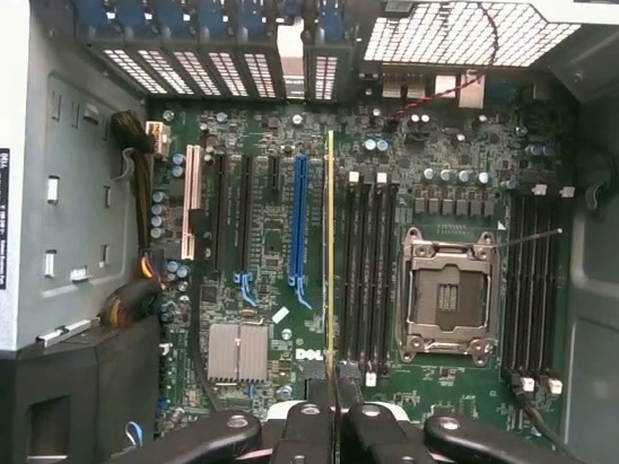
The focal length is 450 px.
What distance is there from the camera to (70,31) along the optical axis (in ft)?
0.75

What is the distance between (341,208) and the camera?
13.37 inches

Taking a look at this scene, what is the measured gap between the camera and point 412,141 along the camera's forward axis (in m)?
0.34

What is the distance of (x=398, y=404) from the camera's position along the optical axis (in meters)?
0.34

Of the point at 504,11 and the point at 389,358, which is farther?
the point at 389,358

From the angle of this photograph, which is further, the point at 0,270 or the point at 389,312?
the point at 389,312

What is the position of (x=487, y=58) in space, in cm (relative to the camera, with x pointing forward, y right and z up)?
(29.0, 11.6, 11.3)

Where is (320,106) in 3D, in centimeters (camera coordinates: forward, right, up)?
(33.9, 0.8, 9.6)

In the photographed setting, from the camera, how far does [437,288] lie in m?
0.34

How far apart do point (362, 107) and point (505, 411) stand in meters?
0.26

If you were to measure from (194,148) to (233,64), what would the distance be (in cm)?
8.2

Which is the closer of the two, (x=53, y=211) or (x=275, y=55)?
(x=53, y=211)

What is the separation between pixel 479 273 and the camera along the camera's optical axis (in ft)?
1.11

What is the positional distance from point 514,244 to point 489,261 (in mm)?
22

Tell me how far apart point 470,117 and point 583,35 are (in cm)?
9.8

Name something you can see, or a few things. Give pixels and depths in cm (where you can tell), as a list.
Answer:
- empty processor socket [449,298]: 33.8 cm
- ram [331,246]

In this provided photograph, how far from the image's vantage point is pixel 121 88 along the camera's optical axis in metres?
0.29

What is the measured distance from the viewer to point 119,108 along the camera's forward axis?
293mm
